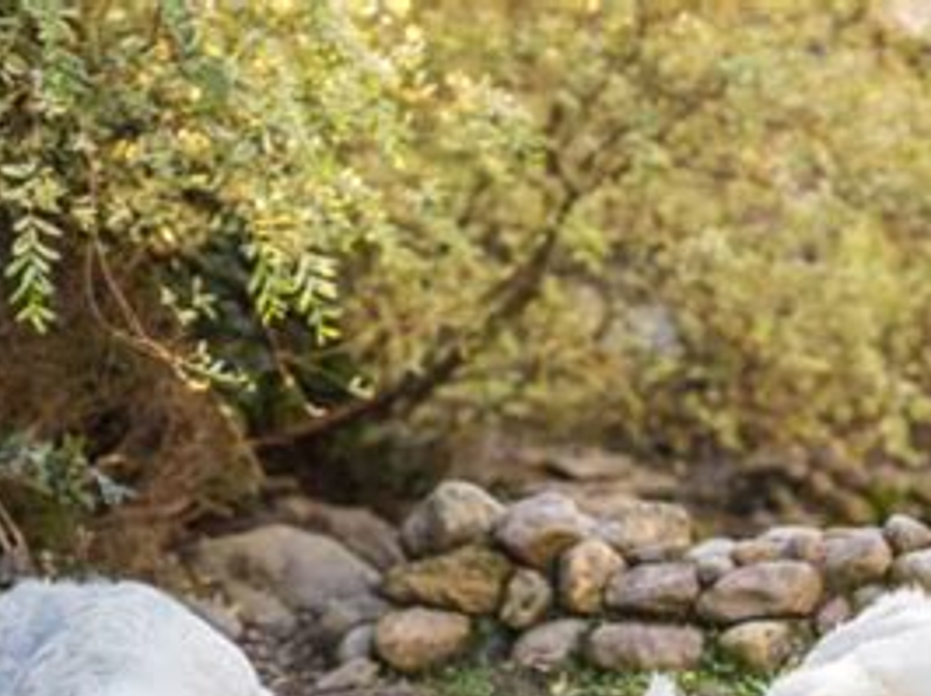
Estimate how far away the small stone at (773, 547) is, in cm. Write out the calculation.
Opposite edges: (734, 545), (822, 544)
True size ≈ 34.4 cm
Size in the image = √((822 − 734)² + (545 − 544)²) = 88 px
Focal length ≈ 1830 px
Distance = focal length × true size ÷ size in the image = 1830 × 34.4 ÷ 88 = 715.4 cm
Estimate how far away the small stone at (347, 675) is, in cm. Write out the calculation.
Opposite edges: (315, 684), (380, 667)
True size ≈ 26.4 cm
Size in the image = √((380 − 315)² + (684 − 667)²) = 67 px
Distance = focal length × true size ÷ size in the image = 1830 × 26.4 ÷ 67 = 721.1 cm
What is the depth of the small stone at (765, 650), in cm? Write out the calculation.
Opposite edges: (716, 647), (804, 643)
True size ≈ 33.2 cm
Size in the image = √((804 − 716)² + (647 − 643)²) = 88 px
Distance = focal length × true size ÷ size in the image = 1830 × 33.2 ÷ 88 = 690.4 cm
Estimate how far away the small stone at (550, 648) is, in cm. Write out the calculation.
Opposite edges: (509, 654), (585, 636)
True size ≈ 29.9 cm
Size in the image = √((585 − 509)² + (654 − 636)²) = 78 px
Distance = focal length × true size ÷ size in the image = 1830 × 29.9 ÷ 78 = 701.5 cm
